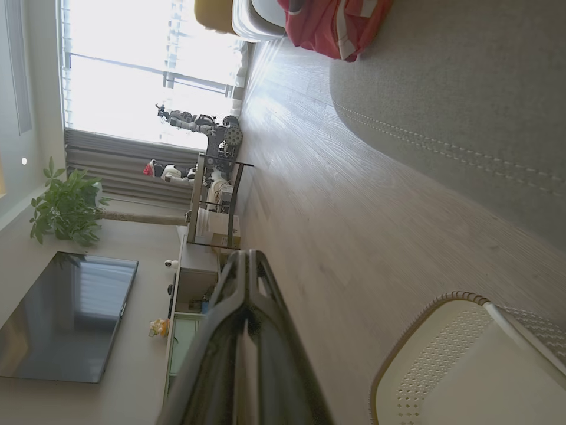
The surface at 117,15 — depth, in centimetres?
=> 306.3 centimetres or so.
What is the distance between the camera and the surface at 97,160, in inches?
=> 144.5 inches.
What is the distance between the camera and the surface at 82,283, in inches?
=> Around 100.4 inches.
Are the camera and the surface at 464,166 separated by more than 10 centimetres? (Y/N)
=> Y
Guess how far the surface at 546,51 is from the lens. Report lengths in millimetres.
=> It's roughly 145 millimetres from the lens.
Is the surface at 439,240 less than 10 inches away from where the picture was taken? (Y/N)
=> N
